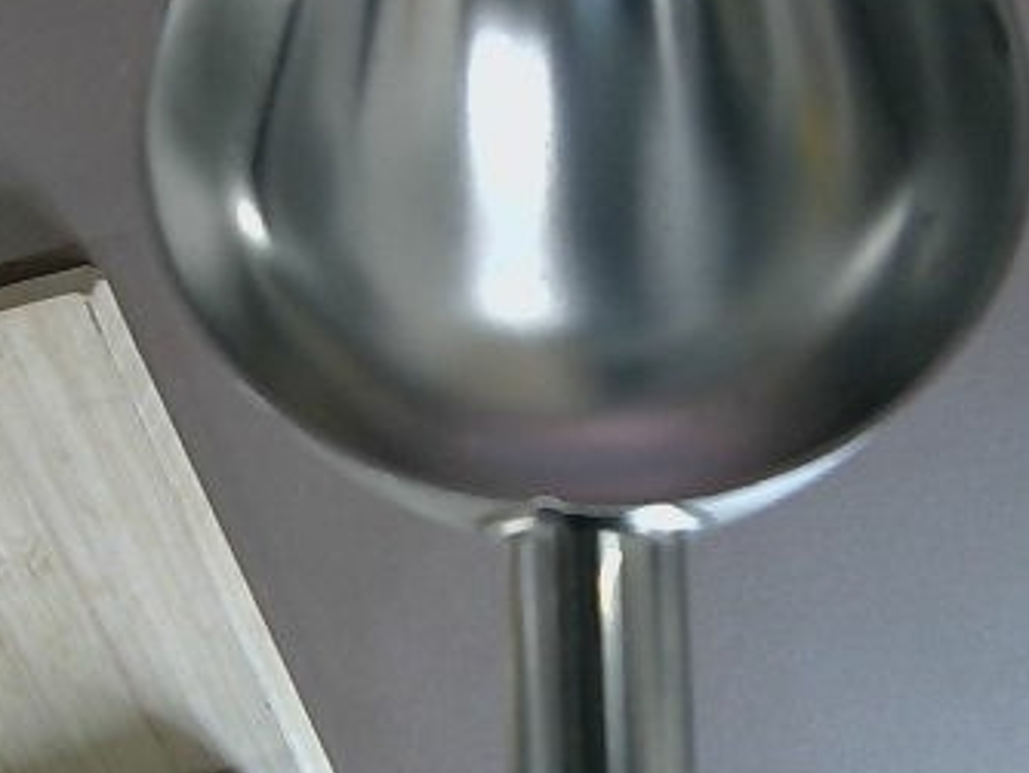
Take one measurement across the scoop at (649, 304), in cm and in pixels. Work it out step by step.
Physical size ≈ 7.7 cm
Edge pixels: (186, 304), (987, 304)
Apparent size = 987 − 186 = 801 px
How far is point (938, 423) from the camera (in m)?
0.395
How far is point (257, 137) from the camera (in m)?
0.128
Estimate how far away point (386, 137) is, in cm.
12.2
